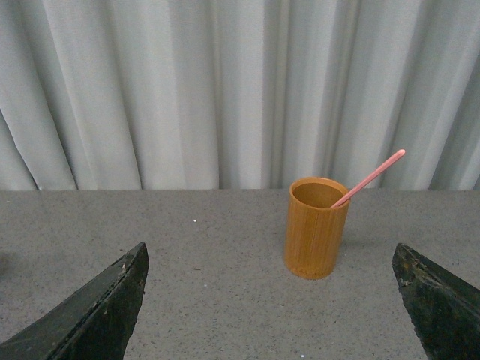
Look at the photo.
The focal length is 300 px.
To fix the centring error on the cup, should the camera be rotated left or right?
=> Right.
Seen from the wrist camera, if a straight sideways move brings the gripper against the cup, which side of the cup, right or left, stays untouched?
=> Right.
